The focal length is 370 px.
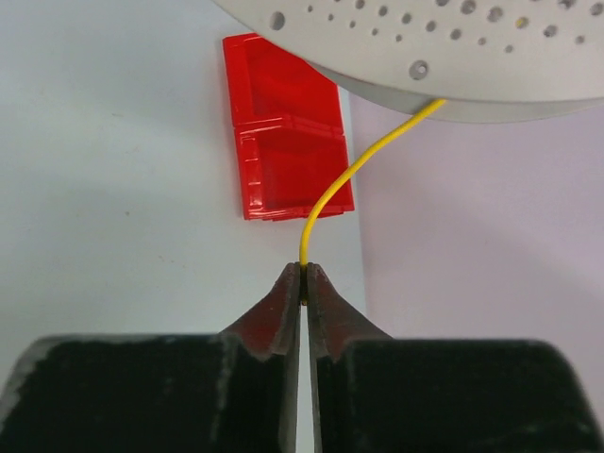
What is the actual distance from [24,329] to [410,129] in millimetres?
631

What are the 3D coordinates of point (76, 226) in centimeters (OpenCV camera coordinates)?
(-21.7, -0.2, 34.5)

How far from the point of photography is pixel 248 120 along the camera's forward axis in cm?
47.4

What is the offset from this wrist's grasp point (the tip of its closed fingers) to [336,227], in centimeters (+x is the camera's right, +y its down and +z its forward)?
(5.6, -1.8, 52.1)

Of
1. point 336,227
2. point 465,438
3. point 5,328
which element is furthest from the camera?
point 336,227

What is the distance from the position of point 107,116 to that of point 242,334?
38.3cm

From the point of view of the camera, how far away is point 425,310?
0.648 m

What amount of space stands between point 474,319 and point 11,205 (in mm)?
619

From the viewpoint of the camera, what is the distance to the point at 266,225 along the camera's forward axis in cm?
53.6

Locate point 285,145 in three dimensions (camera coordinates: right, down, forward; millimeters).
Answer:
(-31, -124, 550)

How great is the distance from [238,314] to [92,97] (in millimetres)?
295

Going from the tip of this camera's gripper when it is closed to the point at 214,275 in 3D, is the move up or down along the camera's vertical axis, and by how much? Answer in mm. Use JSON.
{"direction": "down", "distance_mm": 40}

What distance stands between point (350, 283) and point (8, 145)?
1.738 feet

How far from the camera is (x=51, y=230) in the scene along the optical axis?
32.9cm

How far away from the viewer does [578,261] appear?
51.2cm

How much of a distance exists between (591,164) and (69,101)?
25.42 inches

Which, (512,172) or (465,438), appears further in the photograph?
(512,172)

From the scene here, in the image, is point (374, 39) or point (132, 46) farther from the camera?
point (132, 46)

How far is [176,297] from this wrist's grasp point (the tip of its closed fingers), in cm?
30.6

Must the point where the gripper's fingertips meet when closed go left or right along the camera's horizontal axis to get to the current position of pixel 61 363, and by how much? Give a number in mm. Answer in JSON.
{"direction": "left", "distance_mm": 21}

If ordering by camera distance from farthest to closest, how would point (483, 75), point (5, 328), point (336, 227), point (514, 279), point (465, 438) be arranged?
point (336, 227), point (514, 279), point (5, 328), point (483, 75), point (465, 438)

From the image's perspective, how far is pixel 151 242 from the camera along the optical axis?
0.399m

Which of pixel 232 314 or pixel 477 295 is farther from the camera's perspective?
pixel 477 295

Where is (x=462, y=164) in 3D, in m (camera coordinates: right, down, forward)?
(0.264, -0.108, 0.619)

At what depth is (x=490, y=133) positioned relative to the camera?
23.38 inches

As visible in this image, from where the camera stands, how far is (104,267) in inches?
14.13

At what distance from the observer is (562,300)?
1.709 feet
